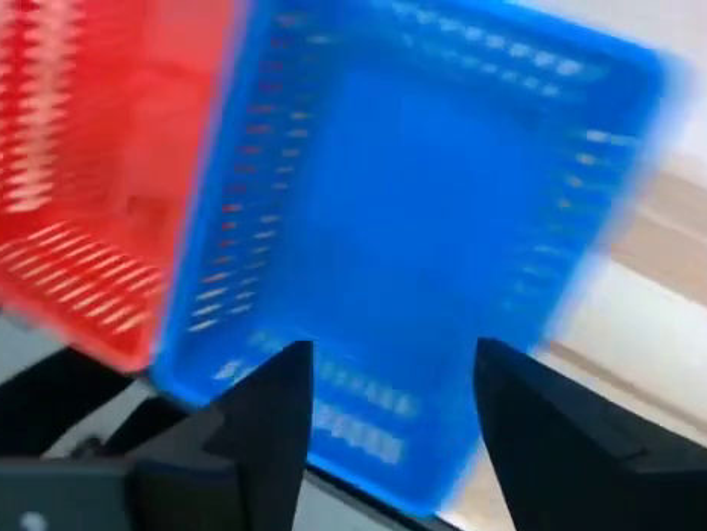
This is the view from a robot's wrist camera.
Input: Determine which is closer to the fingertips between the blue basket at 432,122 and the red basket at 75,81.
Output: blue basket
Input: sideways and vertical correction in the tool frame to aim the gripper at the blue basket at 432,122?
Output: right by 2.2 cm, then up by 4.5 cm
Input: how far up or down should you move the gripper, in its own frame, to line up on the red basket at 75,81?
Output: up by 6.1 cm
